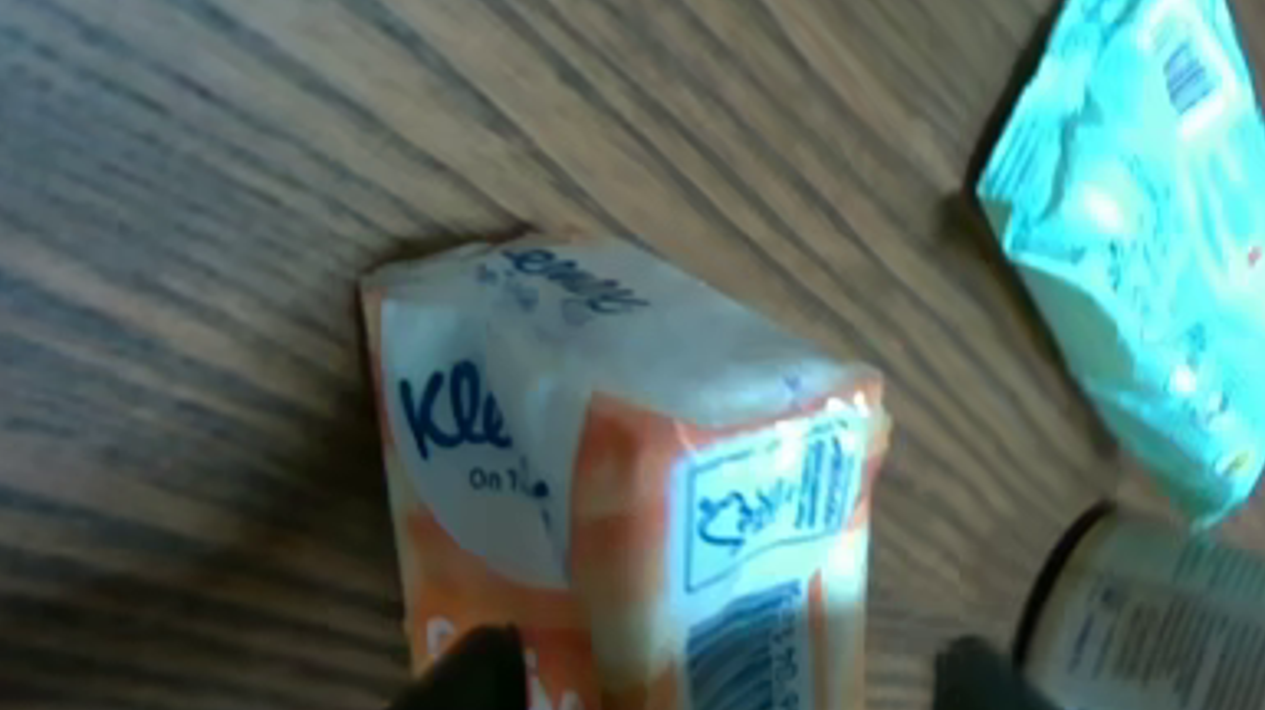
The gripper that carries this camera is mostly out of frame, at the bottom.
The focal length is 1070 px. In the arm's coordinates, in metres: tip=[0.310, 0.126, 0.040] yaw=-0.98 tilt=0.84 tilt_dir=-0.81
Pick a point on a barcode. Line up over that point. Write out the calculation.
Barcode: pixel (744, 642)
Going straight down, the gripper lands at: (738, 686)
Offset right in the image ≈ -0.006 m
Offset up in the image ≈ 0.011 m
Image right, in the arm's axes = (cos(yaw), sin(yaw)) = (cos(-0.98), sin(-0.98)) = (0.557, -0.830)
Image up, in the arm's axes = (-sin(yaw), cos(yaw)) = (0.830, 0.557)
Move = offset right × image right + offset up × image up = -0.006 × (0.557, -0.830) + 0.011 × (0.830, 0.557) = (0.006, 0.011) m
Target = tip + move = (0.310, 0.126) + (0.006, 0.011) = (0.316, 0.137) m
Distance to move = √(0.006² + 0.011²) = 0.013 m
Lined up before the move (within 0.02 m)? 0.013 < 0.02, so yes
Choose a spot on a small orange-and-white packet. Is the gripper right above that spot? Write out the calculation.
Small orange-and-white packet: pixel (635, 445)
Going straight down, the gripper lands at: (738, 686)
Offset right in the image ≈ -0.012 m
Offset up in the image ≈ 0.029 m
Image right, in the arm's axes = (cos(yaw), sin(yaw)) = (cos(-0.98), sin(-0.98)) = (0.557, -0.830)
Image up, in the arm's axes = (-sin(yaw), cos(yaw)) = (0.830, 0.557)
Move = offset right × image right + offset up × image up = -0.012 × (0.557, -0.830) + 0.029 × (0.830, 0.557) = (0.017, 0.026) m
Target = tip + move = (0.310, 0.126) + (0.017, 0.026) = (0.327, 0.152) m
Distance to move = √(0.017² + 0.026²) = 0.031 m
Lined up (within 0.02 m)? 0.031 ≥ 0.02, so no
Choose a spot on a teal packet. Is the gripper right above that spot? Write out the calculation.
Teal packet: pixel (1131, 189)
Going straight down, the gripper lands at: (738, 686)
Offset right in the image ≈ 0.129 m
Offset up in the image ≈ 0.023 m
Image right, in the arm's axes = (cos(yaw), sin(yaw)) = (cos(-0.98), sin(-0.98)) = (0.557, -0.830)
Image up, in the arm's axes = (-sin(yaw), cos(yaw)) = (0.830, 0.557)
Move = offset right × image right + offset up × image up = 0.129 × (0.557, -0.830) + 0.023 × (0.830, 0.557) = (0.091, -0.094) m
Target = tip + move = (0.310, 0.126) + (0.091, -0.094) = (0.401, 0.032) m
Distance to move = √(0.091² + (-0.094)²) = 0.131 m
Lined up (within 0.02 m)? 0.131 ≥ 0.02, so no
